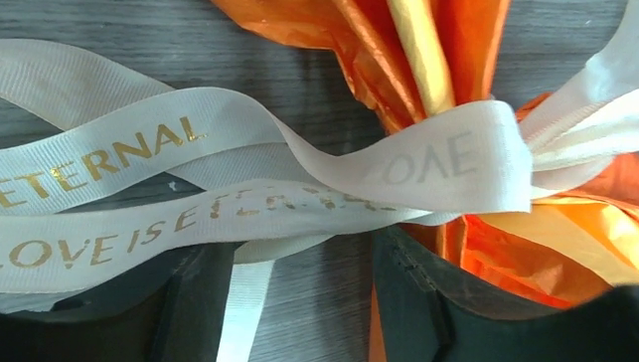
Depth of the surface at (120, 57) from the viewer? Roughly 4.8 in
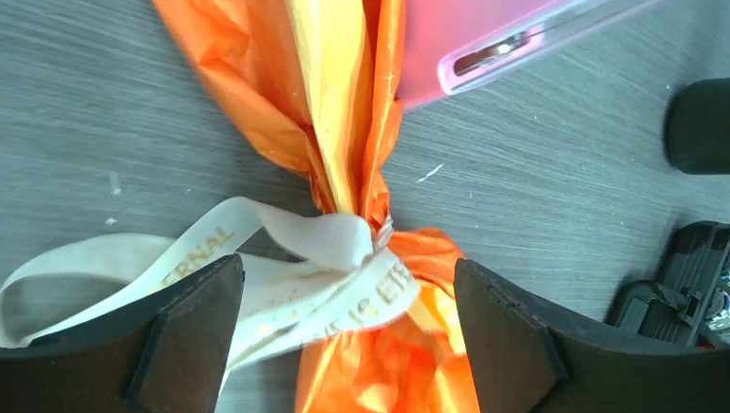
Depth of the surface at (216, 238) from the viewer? Roughly 8.3 in
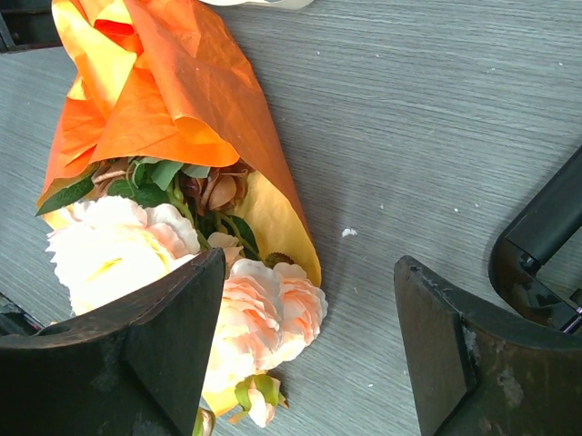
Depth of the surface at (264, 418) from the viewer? Roughly 9.8 in
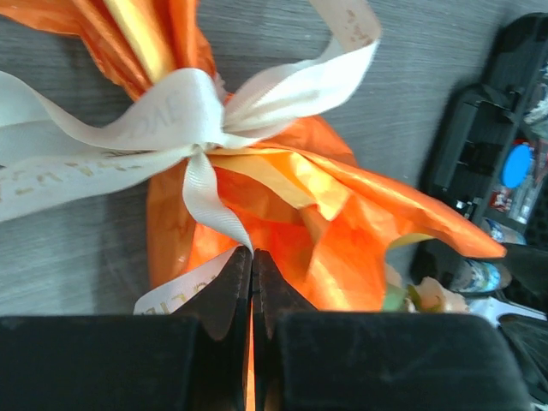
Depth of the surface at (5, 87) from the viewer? Roughly 5.2 in
